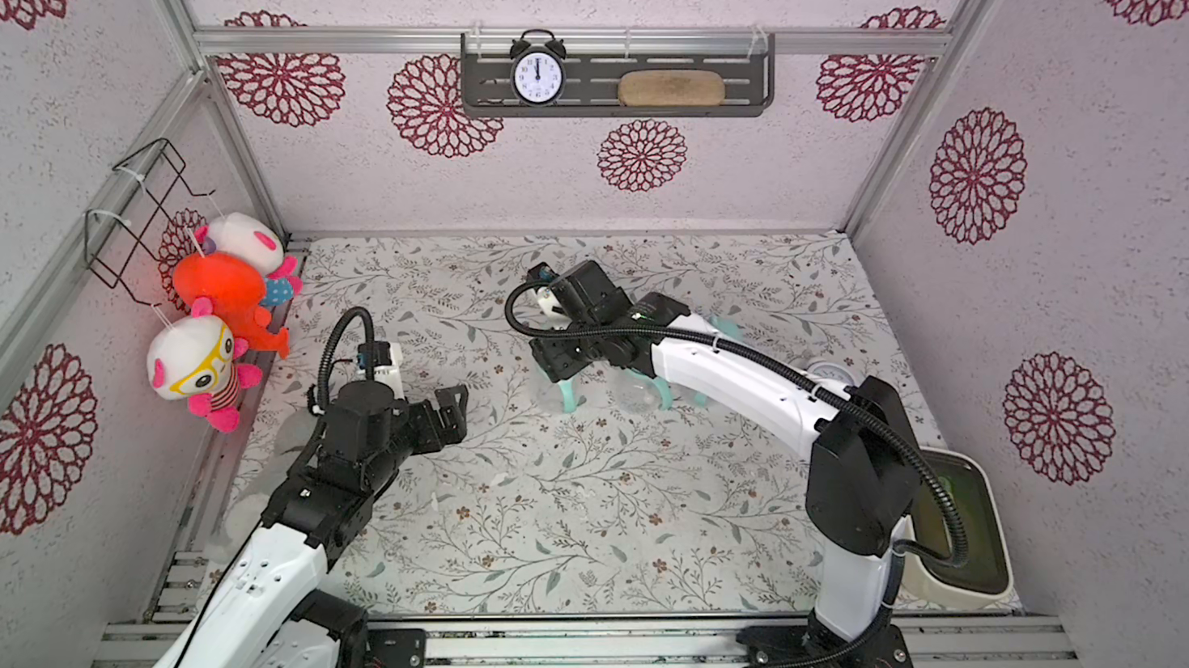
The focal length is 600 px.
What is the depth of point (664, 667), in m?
0.76
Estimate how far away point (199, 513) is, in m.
0.90
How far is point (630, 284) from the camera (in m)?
1.17
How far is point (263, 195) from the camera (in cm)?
117.2
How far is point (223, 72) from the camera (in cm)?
99.6
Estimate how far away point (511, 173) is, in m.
1.17
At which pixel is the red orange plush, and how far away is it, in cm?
(235, 296), 91.3 cm
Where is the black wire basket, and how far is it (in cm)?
(117, 230), 76.3 cm
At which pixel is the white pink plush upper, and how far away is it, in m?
(249, 235), 0.952 m
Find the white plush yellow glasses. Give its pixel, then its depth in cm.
(197, 355), 81.8 cm
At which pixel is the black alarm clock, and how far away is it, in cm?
(537, 57), 90.9 cm
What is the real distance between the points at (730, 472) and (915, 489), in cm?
41.5
